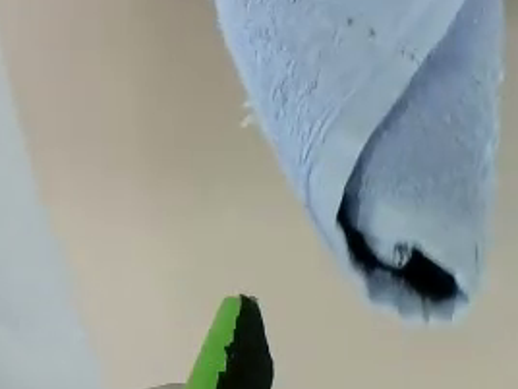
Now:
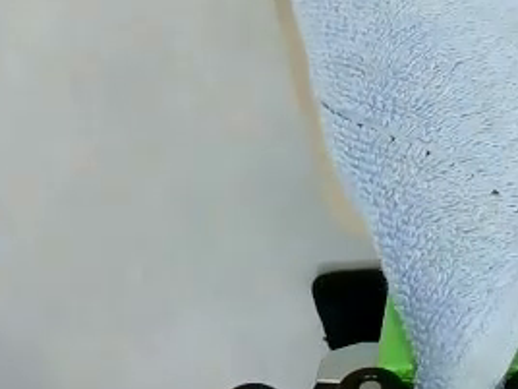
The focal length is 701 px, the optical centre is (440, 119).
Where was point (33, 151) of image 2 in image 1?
out of view
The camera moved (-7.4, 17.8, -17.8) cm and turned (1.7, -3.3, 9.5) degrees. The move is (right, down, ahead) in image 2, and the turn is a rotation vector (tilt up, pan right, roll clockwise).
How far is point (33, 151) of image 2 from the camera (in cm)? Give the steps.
Match in image 1: out of view, so can't triangulate
Depth ~ 167.4 cm
